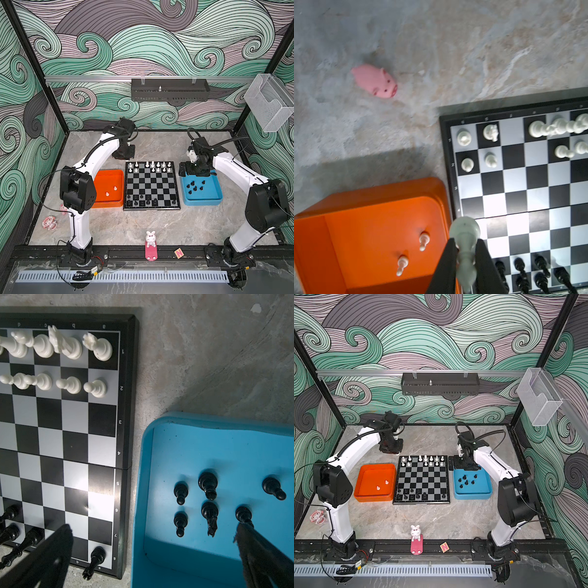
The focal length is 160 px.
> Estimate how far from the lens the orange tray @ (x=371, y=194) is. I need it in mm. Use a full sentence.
The orange tray @ (x=371, y=194) is at a depth of 228 mm.
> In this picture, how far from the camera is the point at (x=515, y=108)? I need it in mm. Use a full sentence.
From where the picture was taken, the point at (x=515, y=108) is about 206 mm away.
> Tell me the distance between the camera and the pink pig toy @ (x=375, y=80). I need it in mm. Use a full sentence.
The distance from the camera to the pink pig toy @ (x=375, y=80) comes out to 211 mm.
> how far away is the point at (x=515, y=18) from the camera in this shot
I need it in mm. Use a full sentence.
The point at (x=515, y=18) has a depth from the camera of 207 mm.
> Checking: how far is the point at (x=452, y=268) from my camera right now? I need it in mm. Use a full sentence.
The depth at the point at (x=452, y=268) is 70 mm.
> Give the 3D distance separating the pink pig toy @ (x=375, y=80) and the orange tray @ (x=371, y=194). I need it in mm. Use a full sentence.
The actual distance between the pink pig toy @ (x=375, y=80) and the orange tray @ (x=371, y=194) is close to 132 mm.
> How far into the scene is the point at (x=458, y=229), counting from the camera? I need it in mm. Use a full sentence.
Looking through the camera, the point at (x=458, y=229) is about 100 mm away.
